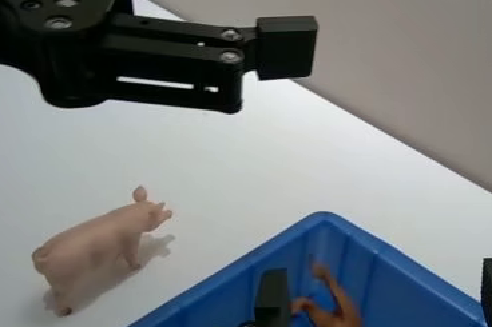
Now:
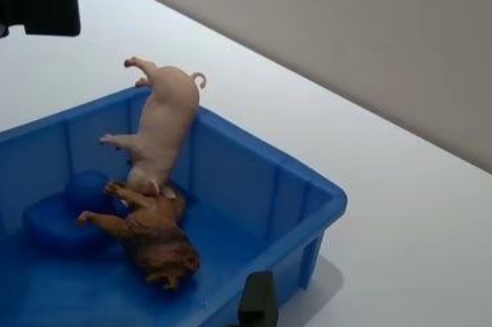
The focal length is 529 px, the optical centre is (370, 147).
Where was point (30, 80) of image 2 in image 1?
[184, 180]
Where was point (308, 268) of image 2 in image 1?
out of view
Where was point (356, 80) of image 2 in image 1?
out of view
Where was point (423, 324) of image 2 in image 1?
out of view
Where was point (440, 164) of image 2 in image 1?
out of view
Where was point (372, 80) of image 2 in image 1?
out of view
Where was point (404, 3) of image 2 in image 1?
out of view
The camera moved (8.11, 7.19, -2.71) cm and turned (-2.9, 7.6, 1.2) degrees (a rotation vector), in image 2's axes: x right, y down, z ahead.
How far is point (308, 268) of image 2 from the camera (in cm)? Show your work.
In image 1: out of view, so can't triangulate
Depth ≈ 33.4 cm
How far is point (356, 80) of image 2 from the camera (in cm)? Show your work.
In image 1: out of view, so can't triangulate
Depth ≈ 57.6 cm
